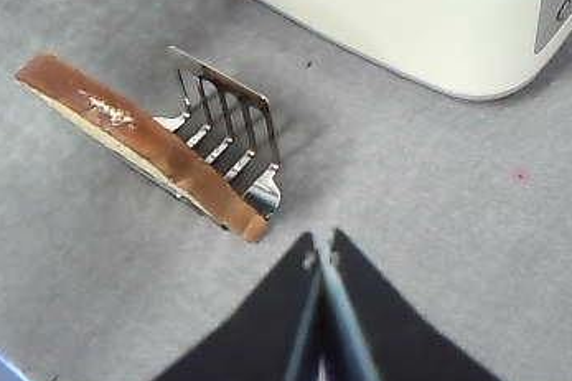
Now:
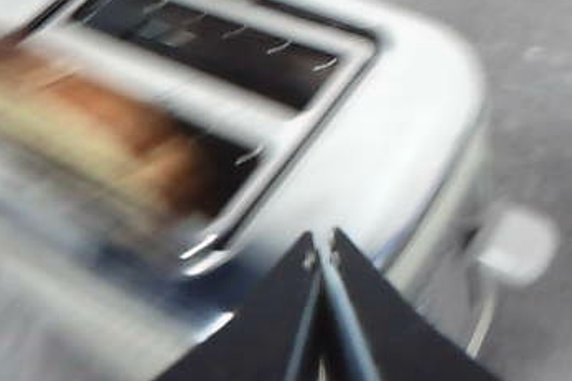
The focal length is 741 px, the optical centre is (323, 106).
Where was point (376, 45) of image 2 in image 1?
out of view
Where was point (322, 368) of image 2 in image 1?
on the gripper
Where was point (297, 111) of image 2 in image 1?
out of view
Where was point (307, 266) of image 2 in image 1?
on the gripper
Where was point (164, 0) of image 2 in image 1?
out of view
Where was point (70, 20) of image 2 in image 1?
out of view
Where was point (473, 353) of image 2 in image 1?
out of view
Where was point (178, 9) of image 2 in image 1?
out of view
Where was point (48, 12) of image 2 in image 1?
out of view
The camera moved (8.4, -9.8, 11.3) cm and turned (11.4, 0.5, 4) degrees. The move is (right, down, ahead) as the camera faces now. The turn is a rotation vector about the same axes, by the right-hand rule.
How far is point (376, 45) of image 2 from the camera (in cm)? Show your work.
Same point in image 1: out of view, so can't triangulate
Estimated depth ≈ 28.9 cm
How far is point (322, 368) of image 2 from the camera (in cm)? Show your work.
Same point in image 1: it moves with the camera, so can't triangulate
Estimated depth ≈ 12.3 cm
